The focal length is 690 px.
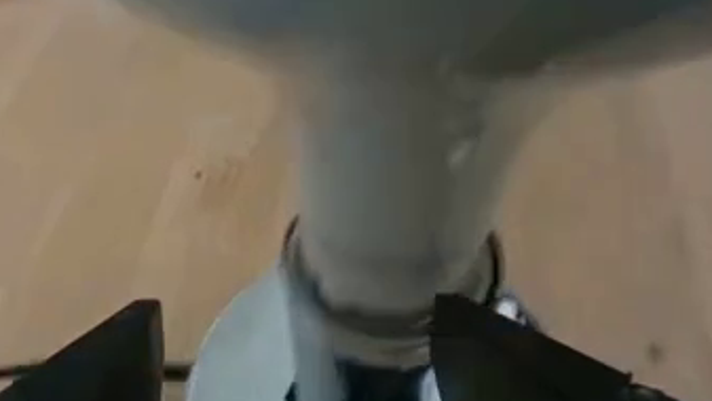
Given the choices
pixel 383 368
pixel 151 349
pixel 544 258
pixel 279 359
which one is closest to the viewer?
pixel 151 349

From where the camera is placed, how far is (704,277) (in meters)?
0.22

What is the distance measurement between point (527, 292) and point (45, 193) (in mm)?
172

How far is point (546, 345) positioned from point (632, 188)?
0.16 m

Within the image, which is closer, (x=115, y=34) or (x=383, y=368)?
(x=383, y=368)

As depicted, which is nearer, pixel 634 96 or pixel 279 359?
pixel 279 359

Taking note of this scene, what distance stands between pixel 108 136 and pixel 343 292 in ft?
0.60

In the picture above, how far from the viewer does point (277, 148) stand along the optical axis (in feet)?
0.84

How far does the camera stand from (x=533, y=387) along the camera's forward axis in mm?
81

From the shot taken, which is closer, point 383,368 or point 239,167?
point 383,368

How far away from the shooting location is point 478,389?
9.4cm

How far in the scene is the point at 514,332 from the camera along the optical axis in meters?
0.10

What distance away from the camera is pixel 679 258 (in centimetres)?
22.2

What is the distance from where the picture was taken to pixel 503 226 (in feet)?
0.76

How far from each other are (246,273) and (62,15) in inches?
7.28

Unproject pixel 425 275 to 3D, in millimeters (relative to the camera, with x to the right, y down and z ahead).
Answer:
(10, 12, 108)

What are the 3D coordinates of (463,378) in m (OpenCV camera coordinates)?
(0.014, 0.025, 0.098)

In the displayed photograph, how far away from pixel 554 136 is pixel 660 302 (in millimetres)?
70

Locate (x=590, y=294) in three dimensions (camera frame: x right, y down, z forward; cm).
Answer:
(6.7, 2.8, 21.3)

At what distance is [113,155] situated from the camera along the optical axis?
0.836 ft

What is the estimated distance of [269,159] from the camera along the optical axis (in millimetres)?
252

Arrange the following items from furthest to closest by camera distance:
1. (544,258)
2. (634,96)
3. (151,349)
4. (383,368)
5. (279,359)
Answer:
1. (634,96)
2. (544,258)
3. (279,359)
4. (383,368)
5. (151,349)

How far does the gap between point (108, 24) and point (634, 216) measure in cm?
23.5
